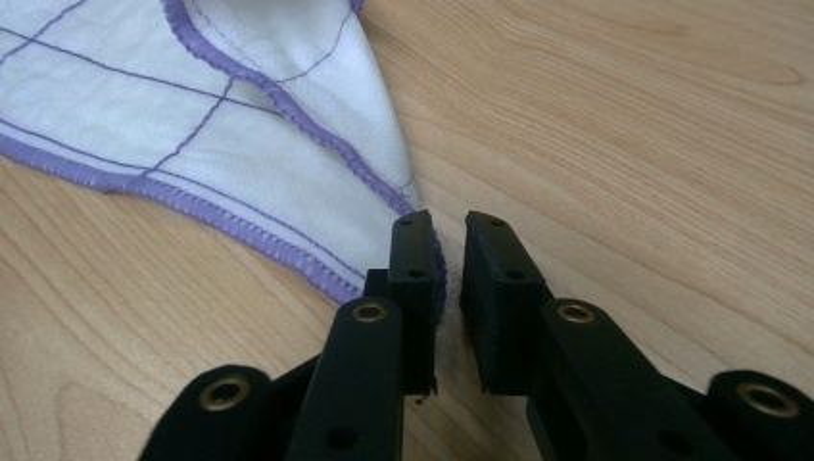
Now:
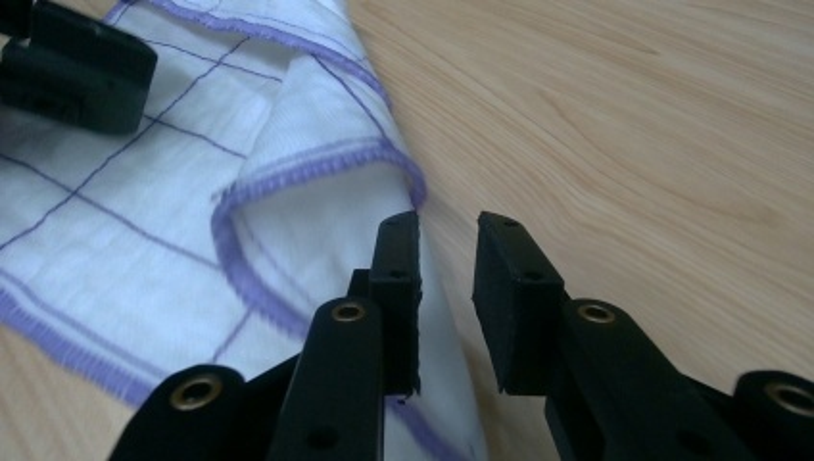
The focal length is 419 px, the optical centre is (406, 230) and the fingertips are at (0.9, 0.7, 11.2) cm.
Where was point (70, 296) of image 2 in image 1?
[33, 114]
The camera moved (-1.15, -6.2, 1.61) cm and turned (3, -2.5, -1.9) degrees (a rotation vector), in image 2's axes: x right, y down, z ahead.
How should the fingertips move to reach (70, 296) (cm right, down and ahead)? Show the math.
Match in image 1: (33, 114)
Lens distortion: small
Corrected for the turn = (33, 114) rotated by (-3, 2.5, 1.9) degrees = (73, 130)
Shift in y = 130 - 296 = -166 px
Pixels from centre = 130 - 230 = -100 px
Depth = (focal length * move down - pixels from centre * move ahead) / shift = (419 * (-6.2) - (-100) * 1.61) / (-166) = (-2597.8 - (-161)) / (-166) = -2436.8 / (-166) = 14.7 cm
Right of the camera = (x - centre x) * depth / focal length = (70 - 406) * 14.7 / 419 = -11.8 cm
Down from the camera = (y - centre y) * depth / focal length = (296 - 230) * 14.7 / 419 = 2.3 cm
From the fingertips = (right, down, depth) - fingertips = (-11.8, 2.3, 14.7) - (0.9, 0.7, 11.2) = (-12.7, 1.6, 3.5) cm
Between the fingers? no
